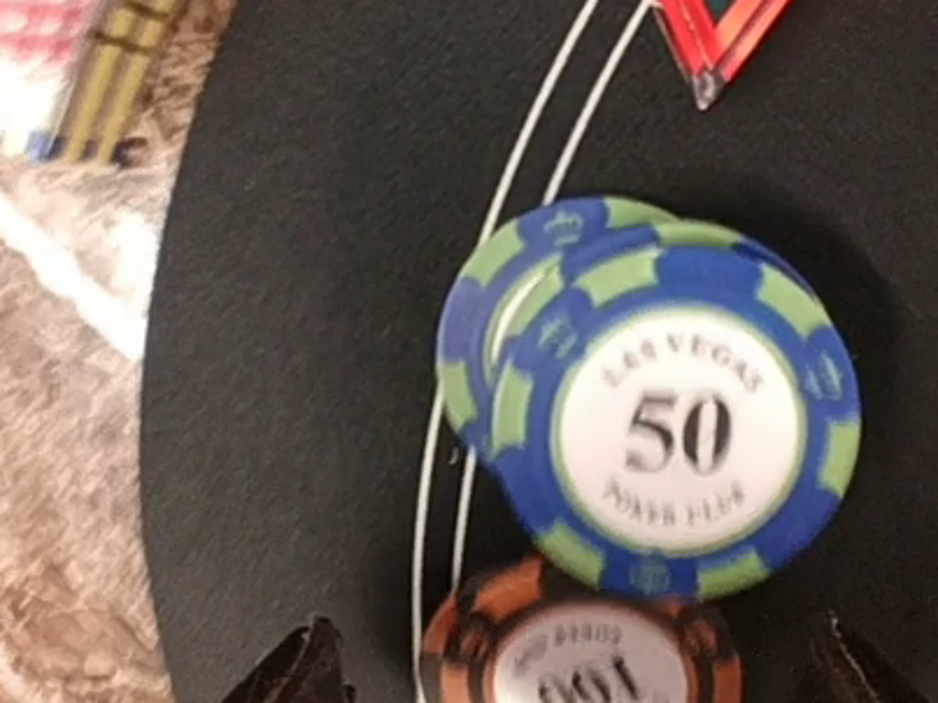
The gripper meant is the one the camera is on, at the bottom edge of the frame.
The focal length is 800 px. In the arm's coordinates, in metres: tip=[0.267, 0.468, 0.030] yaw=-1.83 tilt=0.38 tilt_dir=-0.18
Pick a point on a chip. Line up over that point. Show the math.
Chip: at (573, 694)
Where the gripper would land: (573, 671)
Gap right in the picture ≈ 0.000 m
Gap up in the picture ≈ -0.004 m
Picture right, in the arm's axes = (cos(yaw), sin(yaw)) = (cos(-1.83), sin(-1.83)) = (-0.256, -0.967)
Picture up, in the arm's axes = (-sin(yaw), cos(yaw)) = (0.967, -0.256)
Move = gap right * picture right + gap up * picture up = 0.000 * (-0.256, -0.967) + (-0.004) * (0.967, -0.256) = (-0.004, 0.001) m
Target = tip + move = (0.267, 0.468) + (-0.004, 0.001) = (0.263, 0.469) m
Distance to move = sqrt((-0.004)^2 + 0.001^2) = 0.004 m
Lined up before moving (within 0.02 m)? 0.004 < 0.02, so yes
